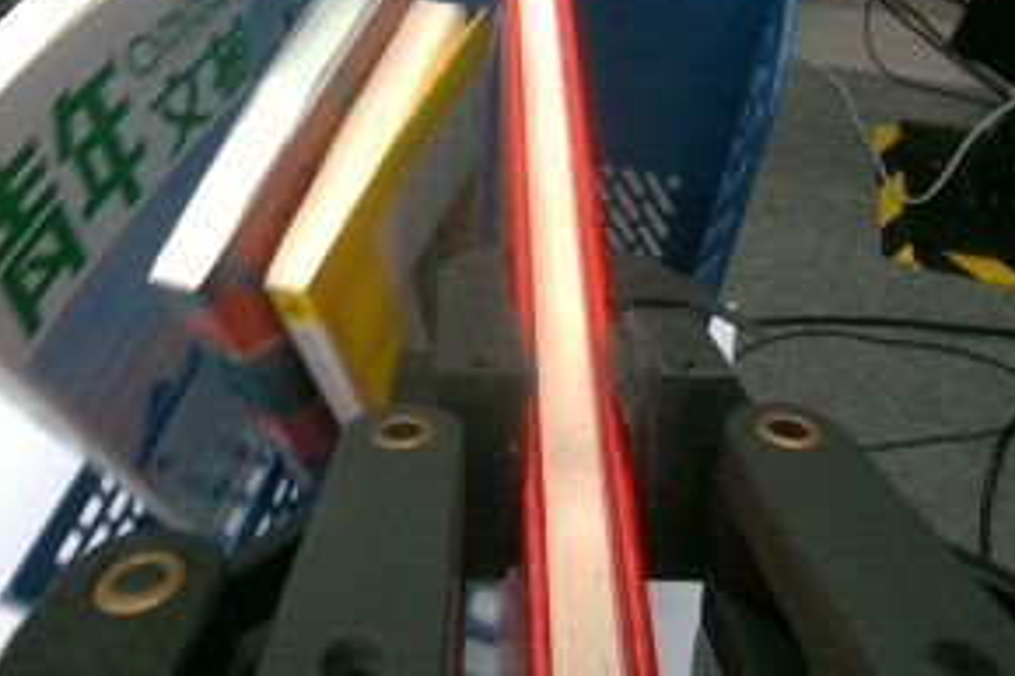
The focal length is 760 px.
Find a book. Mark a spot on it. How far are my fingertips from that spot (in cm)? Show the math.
Where the fingertips would meet: pixel (538, 300), depth ≈ 11.2 cm
Book: pixel (383, 222), depth ≈ 27.1 cm
Ahead = object depth − fingertip depth = 27.1 − 11.2 = 15.9 cm
Right of the fingertips ≈ -4.3 cm
Down from the fingertips ≈ -1.8 cm
Straight-line distance = √(ahead² + right² + down²) = √(15.9² + (-4.3)² + (-1.8)²) = 16.6 cm
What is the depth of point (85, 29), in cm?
25.3
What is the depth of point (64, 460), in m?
0.438
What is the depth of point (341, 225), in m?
0.242
